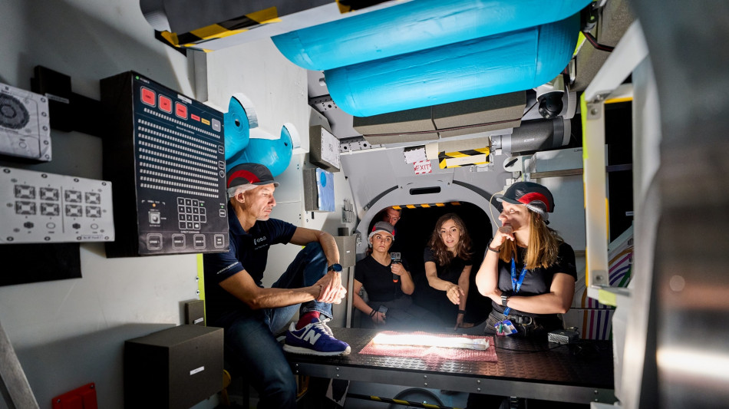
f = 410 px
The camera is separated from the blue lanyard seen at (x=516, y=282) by 210 centimeters.
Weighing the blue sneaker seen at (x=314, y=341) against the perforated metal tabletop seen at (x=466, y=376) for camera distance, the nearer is the perforated metal tabletop.
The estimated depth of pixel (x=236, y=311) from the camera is 183 centimeters.
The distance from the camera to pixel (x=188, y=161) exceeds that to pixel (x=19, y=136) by 33 centimeters.
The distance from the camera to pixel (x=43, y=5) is 108 centimeters.
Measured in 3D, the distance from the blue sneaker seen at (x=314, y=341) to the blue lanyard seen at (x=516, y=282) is 106 centimeters.
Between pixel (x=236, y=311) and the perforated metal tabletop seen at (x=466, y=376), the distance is 100 centimeters.
